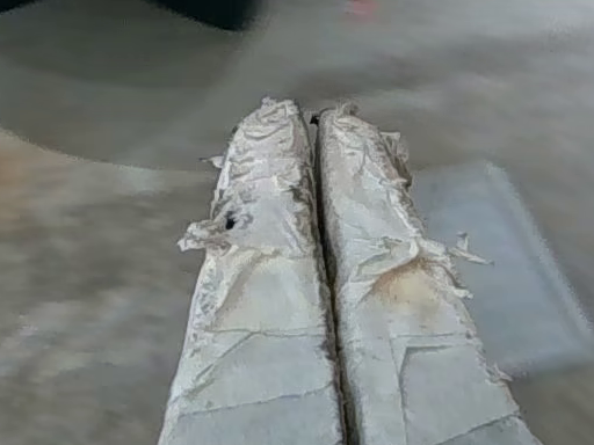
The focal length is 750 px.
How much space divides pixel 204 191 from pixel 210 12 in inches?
14.01

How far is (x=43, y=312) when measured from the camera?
836mm

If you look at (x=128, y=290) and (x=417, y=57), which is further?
(x=417, y=57)

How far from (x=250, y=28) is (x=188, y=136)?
24.8 cm

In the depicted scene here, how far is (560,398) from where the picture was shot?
773 mm

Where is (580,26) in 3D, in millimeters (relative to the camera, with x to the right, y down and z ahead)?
(424, -297, 1138)

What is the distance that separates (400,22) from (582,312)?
20.99 inches

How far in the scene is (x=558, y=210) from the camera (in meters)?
0.916

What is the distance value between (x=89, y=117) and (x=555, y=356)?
667mm

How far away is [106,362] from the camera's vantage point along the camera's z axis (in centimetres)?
79.8

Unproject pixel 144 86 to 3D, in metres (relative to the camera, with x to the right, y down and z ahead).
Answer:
(-0.224, -0.198, 1.065)

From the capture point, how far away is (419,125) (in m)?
1.007

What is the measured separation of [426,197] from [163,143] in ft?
1.155

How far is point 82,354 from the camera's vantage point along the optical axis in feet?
2.636

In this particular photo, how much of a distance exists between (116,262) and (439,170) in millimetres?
416

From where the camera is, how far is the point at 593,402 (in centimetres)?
76.9

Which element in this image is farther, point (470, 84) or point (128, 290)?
point (470, 84)

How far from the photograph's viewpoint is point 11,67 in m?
1.099

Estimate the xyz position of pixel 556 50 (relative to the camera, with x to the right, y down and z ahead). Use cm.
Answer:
(37.5, -25.2, 110.3)

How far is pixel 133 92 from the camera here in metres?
1.058
